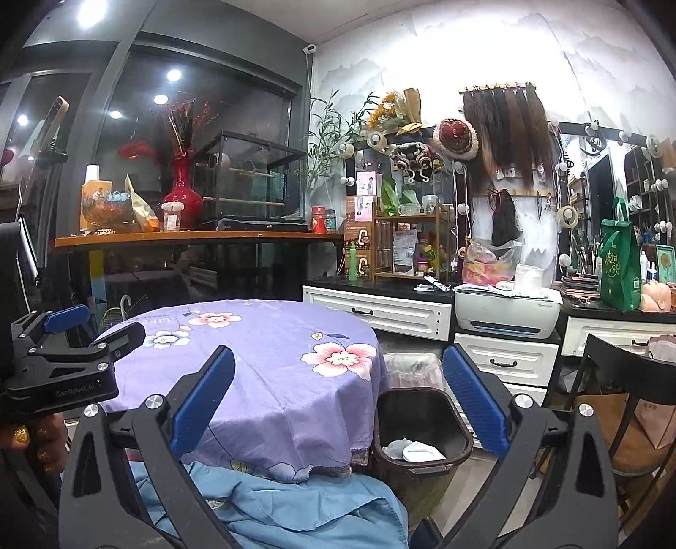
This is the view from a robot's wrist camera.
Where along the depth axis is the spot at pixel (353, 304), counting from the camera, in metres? approx. 1.184 m
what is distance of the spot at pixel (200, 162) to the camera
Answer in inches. approx. 50.0 in
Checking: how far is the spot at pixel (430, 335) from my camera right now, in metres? approx. 0.962 m
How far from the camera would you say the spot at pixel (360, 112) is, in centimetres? approx. 146.5 cm
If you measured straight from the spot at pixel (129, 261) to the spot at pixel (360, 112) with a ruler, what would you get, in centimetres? approx. 185.7 cm
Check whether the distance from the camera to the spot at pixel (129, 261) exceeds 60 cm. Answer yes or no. yes
